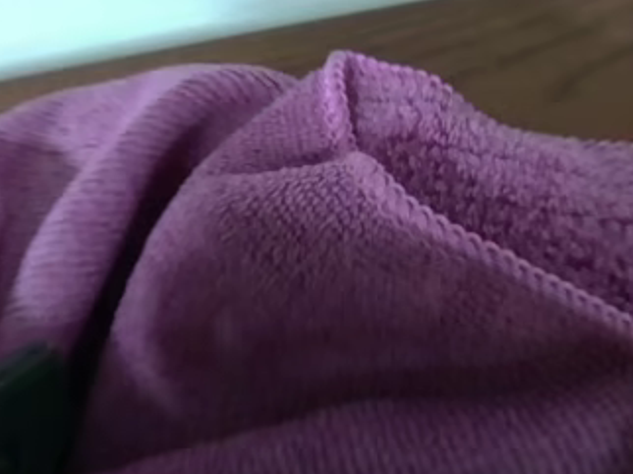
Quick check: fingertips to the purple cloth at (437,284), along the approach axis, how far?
0.7 cm.
